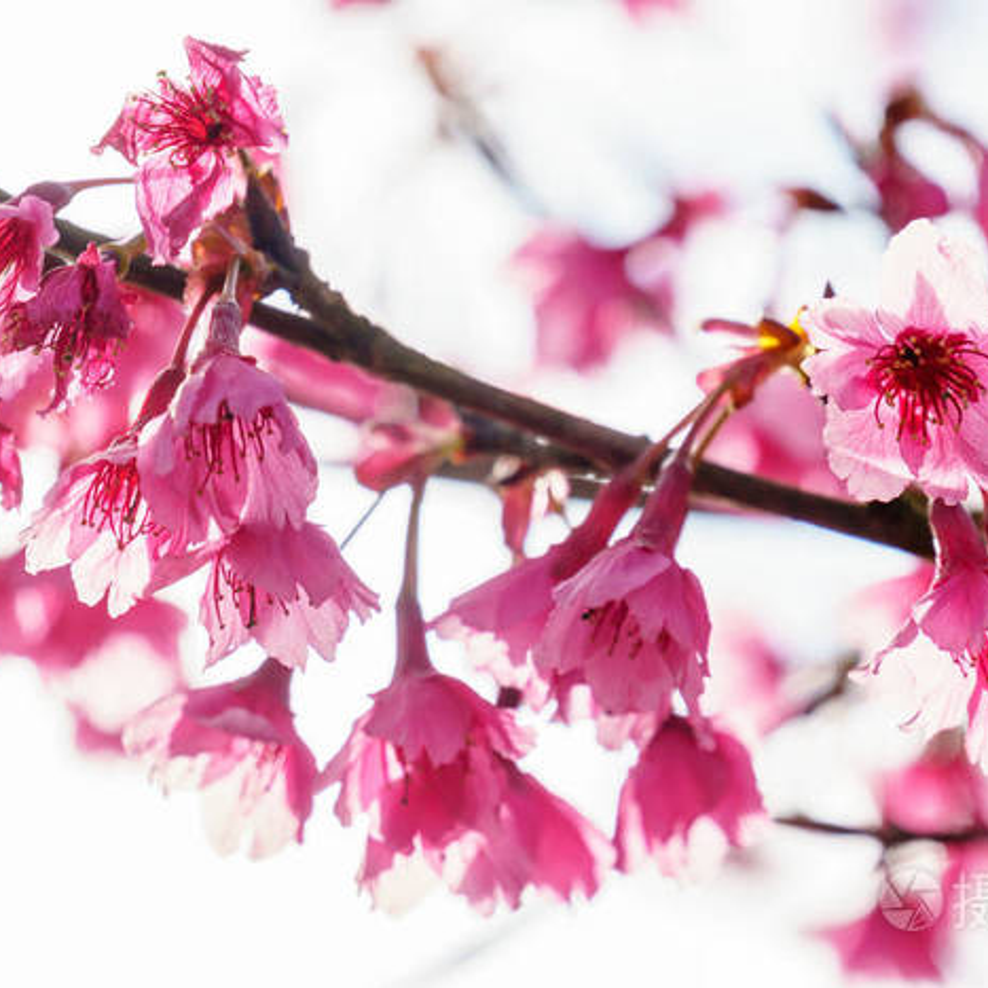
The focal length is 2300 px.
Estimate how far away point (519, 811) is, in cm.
24.4
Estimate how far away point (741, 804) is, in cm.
25.8
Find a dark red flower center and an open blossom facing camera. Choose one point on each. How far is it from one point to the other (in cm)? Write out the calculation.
Dark red flower center: at (925, 379), depth ≈ 22.3 cm
Open blossom facing camera: at (921, 375), depth ≈ 22.2 cm
Offset across the image ≈ 0.1 cm
Depth offset = 22.3 - 22.2 = 0.1 cm
Total distance = √(offset across the image² + depth offset²) = √(0.1² + 0.1²) = 0.1 cm
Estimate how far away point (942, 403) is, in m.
0.223
